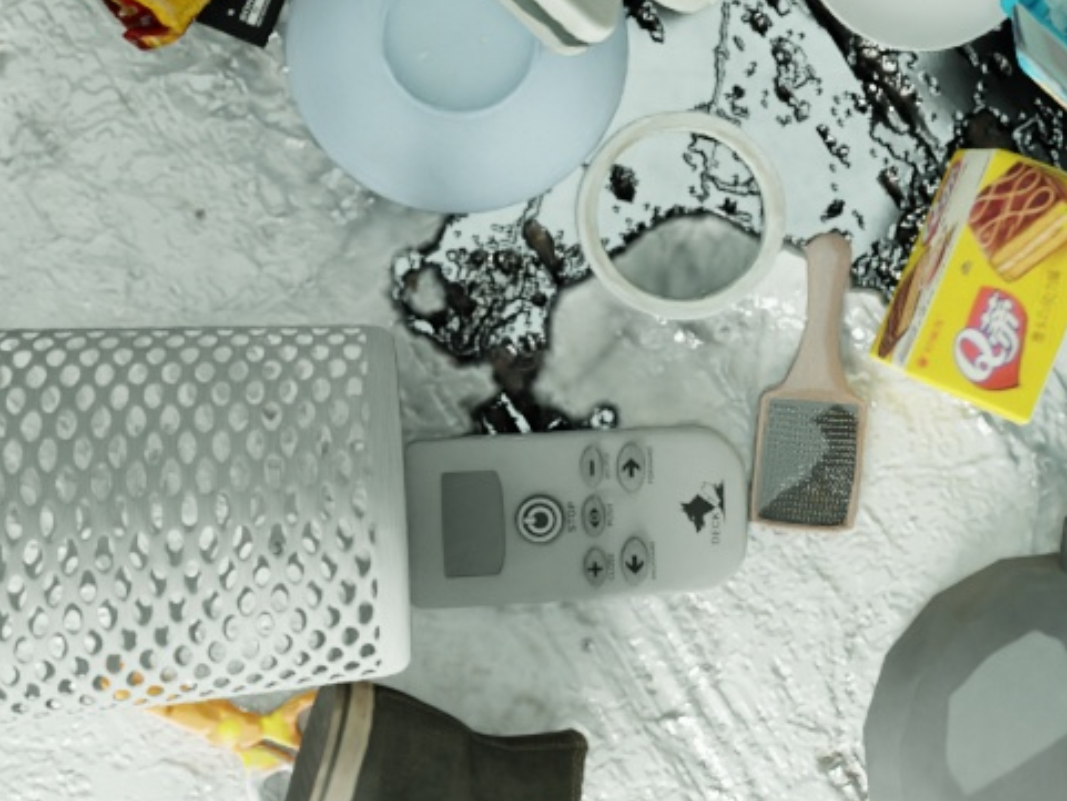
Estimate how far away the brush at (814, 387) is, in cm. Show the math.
Edges: (825, 232), (804, 530)
Physical size across the view ~ 13.4 cm
Apparent size = sqrt((825 - 804)**2 + (530 - 232)**2) = 299 px
Focal length ~ 2040 px
Distance = focal length * physical size / apparent size = 2040 * 13.4 / 299 = 91.4 cm
